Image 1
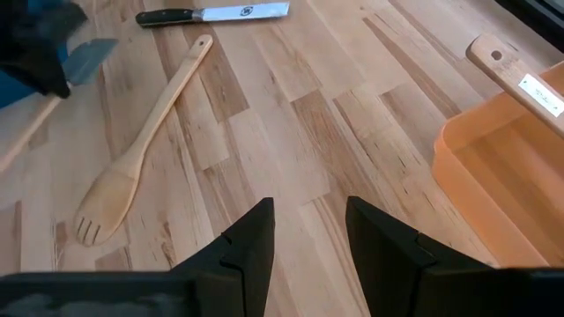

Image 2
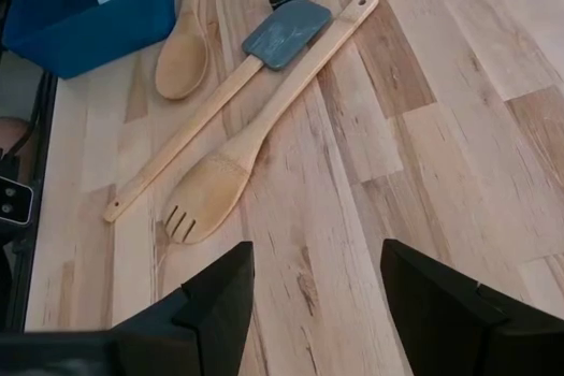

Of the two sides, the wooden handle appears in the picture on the left.
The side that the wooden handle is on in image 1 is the right.
